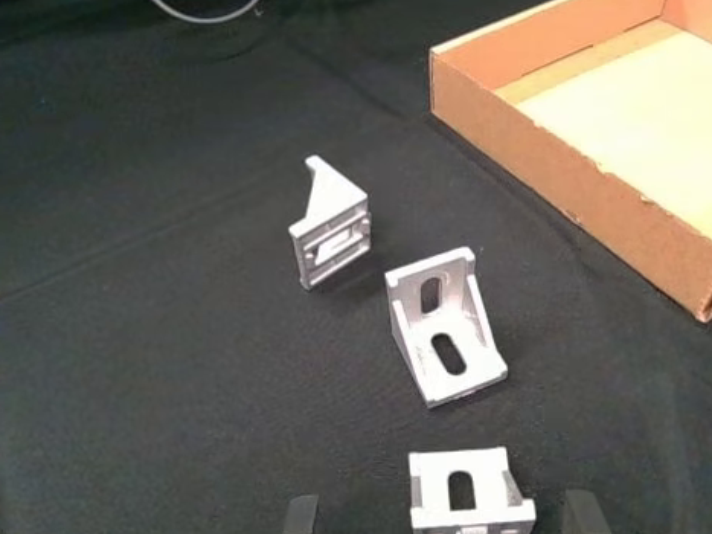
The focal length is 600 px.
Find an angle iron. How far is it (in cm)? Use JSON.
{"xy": [473, 513], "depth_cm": 16.9}
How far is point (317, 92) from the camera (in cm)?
38.2
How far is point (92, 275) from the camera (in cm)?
29.1
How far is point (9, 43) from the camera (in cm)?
43.8
